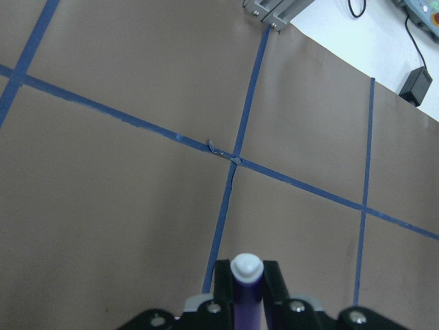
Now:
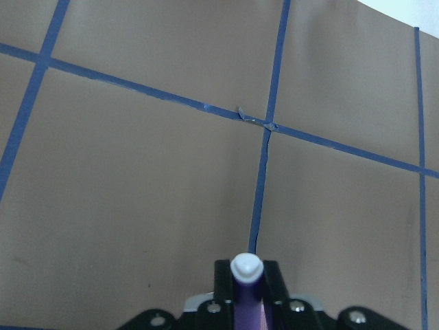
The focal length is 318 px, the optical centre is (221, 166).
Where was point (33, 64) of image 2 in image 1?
[7, 79]
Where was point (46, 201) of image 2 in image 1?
[9, 223]
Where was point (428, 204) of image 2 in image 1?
[366, 240]
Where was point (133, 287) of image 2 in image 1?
[91, 312]
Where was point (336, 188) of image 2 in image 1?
[289, 222]
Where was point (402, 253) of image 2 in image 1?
[340, 283]
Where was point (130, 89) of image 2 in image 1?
[106, 113]
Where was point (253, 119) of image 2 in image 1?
[221, 152]
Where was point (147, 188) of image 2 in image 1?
[113, 214]
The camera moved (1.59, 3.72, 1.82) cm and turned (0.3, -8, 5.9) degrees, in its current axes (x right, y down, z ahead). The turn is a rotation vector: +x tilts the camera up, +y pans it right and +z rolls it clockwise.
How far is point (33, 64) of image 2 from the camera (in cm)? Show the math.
Match in image 1: (7, 79)
Lens distortion: small
Corrected for the turn = (7, 79) rotated by (-0.3, 8, -5.9) degrees = (60, 106)
Parallax in y = 106 − 64 = 42 px
Pixels from centre = 106 − 166 = -60 px
Depth = (focal length × move down − pixels from centre × move ahead) / parallax = (318 × 3.72 − (-60) × 1.82) / 42 = (1182.96 − (-109.2)) / 42 = 1292.16 / 42 = 30.8 cm
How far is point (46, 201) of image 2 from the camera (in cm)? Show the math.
Match in image 1: (9, 223)
Lens distortion: small
Corrected for the turn = (9, 223) rotated by (-0.3, 8, -5.9) degrees = (74, 238)
Parallax in y = 238 − 201 = 37 px
Pixels from centre = 238 − 166 = 72 px
Depth = (focal length × move down − pixels from centre × move ahead) / parallax = (318 × 3.72 − 72 × 1.82) / 37 = (1182.96 − 131.04) / 37 = 1051.92 / 37 = 28.4 cm
